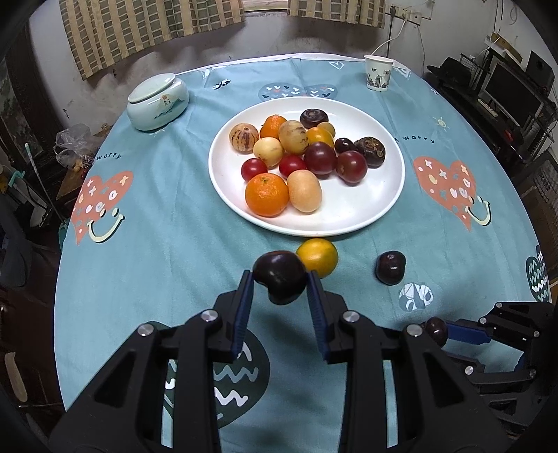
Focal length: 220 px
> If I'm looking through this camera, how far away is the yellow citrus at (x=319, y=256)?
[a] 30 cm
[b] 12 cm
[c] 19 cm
[c] 19 cm
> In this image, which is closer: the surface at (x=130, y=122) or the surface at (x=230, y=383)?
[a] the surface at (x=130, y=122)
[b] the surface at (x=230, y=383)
[b] the surface at (x=230, y=383)
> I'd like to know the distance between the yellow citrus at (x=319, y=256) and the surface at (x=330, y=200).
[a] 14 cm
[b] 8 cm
[b] 8 cm
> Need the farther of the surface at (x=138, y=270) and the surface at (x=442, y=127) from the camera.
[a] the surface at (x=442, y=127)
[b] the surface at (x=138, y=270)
[a] the surface at (x=442, y=127)
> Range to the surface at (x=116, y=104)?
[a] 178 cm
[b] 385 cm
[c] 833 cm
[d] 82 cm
[d] 82 cm
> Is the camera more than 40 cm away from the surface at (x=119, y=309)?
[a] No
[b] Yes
[a] No
